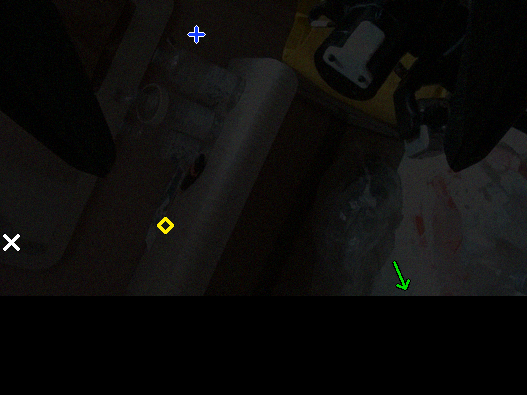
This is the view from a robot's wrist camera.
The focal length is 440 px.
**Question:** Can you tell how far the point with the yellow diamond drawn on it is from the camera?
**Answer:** 41.3 inches

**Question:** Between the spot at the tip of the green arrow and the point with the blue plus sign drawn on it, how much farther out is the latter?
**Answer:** 10.9 inches

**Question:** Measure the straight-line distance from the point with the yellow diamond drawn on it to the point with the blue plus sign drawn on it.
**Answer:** 18.2 inches

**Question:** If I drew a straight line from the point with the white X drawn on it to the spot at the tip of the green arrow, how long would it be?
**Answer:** 34.9 inches

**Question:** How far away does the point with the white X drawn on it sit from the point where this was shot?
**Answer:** 42.4 inches

